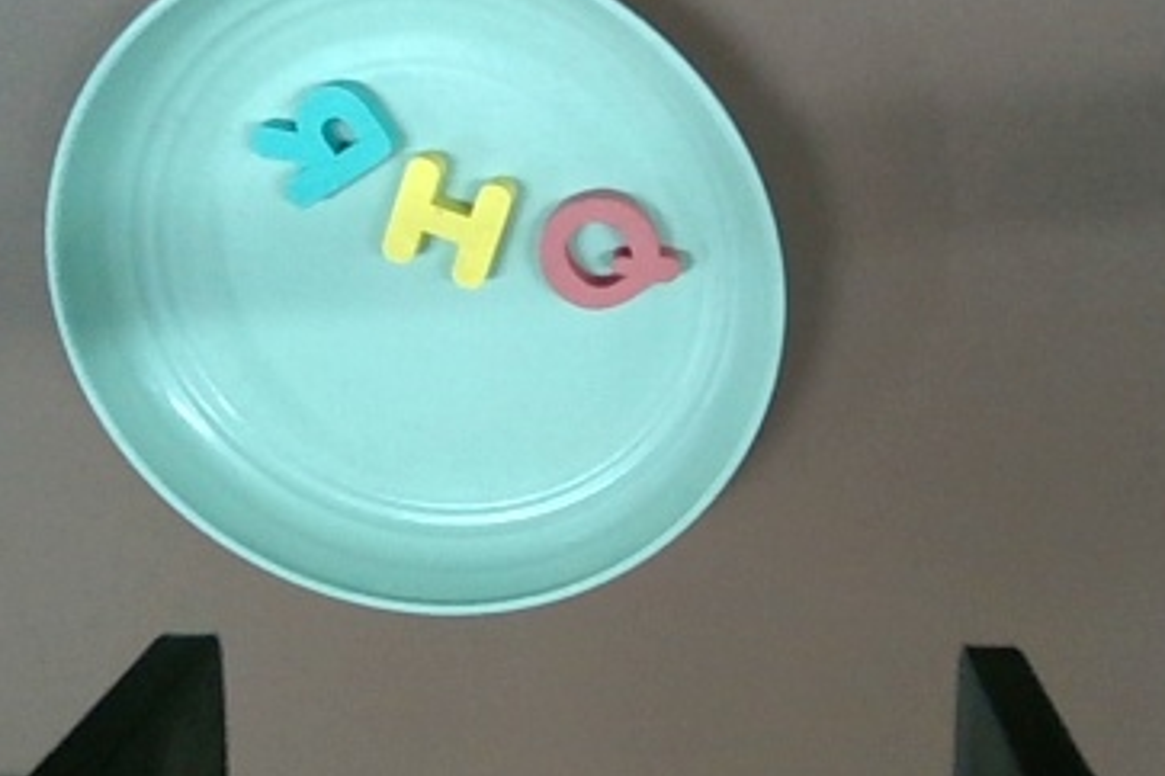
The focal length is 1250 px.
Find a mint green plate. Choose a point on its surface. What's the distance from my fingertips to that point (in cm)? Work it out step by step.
Where the fingertips would meet: pixel (593, 708), depth ≈ 16.4 cm
Mint green plate: pixel (409, 440), depth ≈ 37.2 cm
Forward = object depth − fingertip depth = 37.2 − 16.4 = 20.8 cm
Right of the fingertips ≈ -6.8 cm
Down from the fingertips ≈ -0.2 cm
Distance = √(forward² + right² + down²) = √(20.8² + (-6.8)² + (-0.2)²) = 21.9 cm
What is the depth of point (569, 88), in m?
0.329
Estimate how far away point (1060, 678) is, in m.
0.396
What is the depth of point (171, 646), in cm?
14.8
